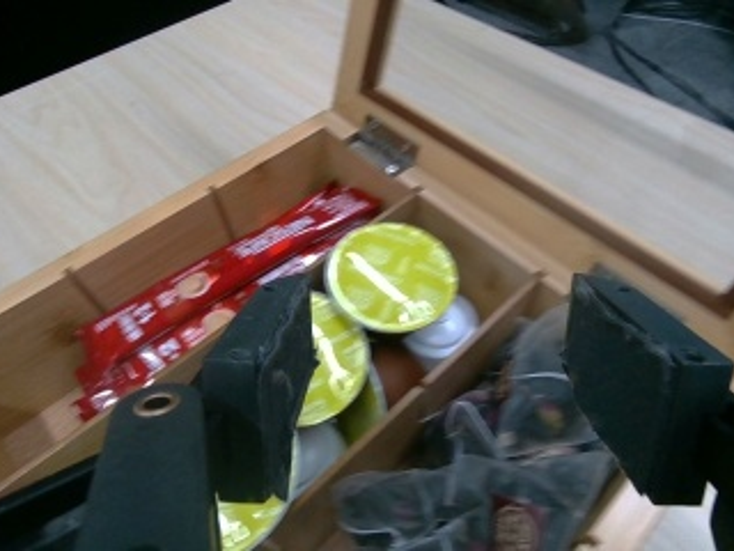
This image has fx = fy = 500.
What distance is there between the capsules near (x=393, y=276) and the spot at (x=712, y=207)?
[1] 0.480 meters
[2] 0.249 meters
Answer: 2
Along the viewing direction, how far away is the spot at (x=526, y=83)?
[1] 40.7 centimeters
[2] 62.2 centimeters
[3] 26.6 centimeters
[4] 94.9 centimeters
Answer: 1
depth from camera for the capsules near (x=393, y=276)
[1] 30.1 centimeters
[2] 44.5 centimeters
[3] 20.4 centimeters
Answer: 3
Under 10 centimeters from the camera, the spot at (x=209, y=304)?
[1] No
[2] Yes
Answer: 1
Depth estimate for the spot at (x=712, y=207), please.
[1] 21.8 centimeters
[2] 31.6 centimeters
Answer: 2
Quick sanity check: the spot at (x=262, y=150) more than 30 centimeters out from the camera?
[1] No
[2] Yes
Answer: 1
